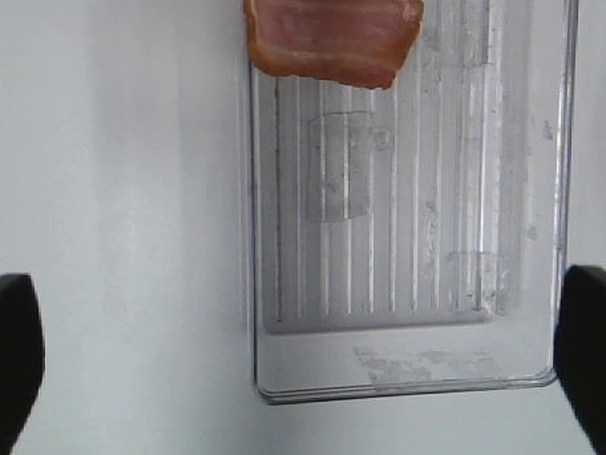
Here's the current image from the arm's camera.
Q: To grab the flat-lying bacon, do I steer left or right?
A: right
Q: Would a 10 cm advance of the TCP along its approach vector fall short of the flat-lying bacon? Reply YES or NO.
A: YES
